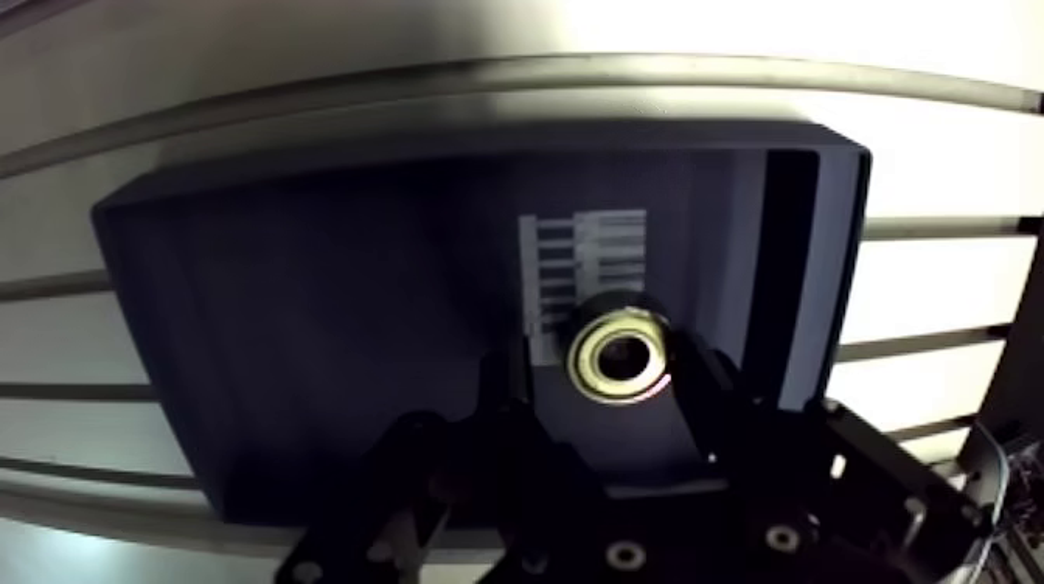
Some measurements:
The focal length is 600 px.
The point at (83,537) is 1.6 centimeters above the table.
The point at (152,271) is 2.0 centimeters above the table.
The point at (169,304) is 1.8 centimeters above the table.
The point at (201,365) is 1.5 centimeters above the table.
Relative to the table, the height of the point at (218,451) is 2.2 centimeters.
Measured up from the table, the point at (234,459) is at 1.8 centimeters.
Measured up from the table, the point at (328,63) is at 0.0 centimeters.
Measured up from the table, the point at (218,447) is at 2.2 centimeters.
